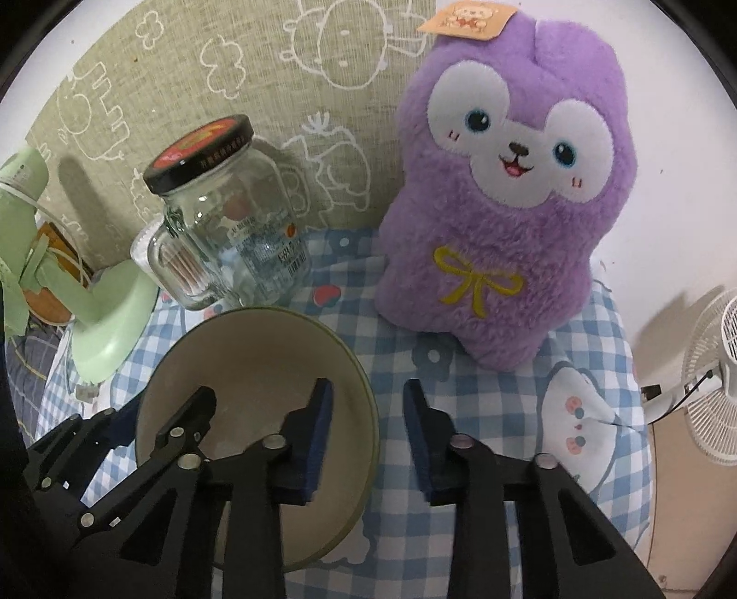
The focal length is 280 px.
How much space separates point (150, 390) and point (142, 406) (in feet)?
0.034

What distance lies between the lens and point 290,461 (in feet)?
0.237

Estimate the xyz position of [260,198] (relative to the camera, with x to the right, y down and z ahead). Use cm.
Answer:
(-6.2, -6.9, 14.8)

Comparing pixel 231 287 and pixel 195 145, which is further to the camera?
pixel 231 287

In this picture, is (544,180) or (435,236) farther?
(435,236)

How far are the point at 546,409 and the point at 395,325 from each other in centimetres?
12.1

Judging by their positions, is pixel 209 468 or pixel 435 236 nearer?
pixel 209 468

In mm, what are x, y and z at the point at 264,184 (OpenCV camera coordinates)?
(-60, -78, 147)

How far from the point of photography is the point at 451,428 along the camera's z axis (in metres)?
0.086

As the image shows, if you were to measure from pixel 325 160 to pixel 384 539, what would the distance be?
0.851ft

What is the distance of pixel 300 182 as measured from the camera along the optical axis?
21.2cm

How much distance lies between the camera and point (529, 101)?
0.079 metres

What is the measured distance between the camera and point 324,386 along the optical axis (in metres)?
0.109

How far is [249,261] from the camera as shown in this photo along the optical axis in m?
0.169

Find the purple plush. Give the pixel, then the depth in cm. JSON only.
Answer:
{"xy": [501, 184], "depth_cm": 9.8}

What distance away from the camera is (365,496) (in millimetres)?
86

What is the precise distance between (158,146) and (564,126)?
11.56 inches

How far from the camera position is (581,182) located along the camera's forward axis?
0.279 ft
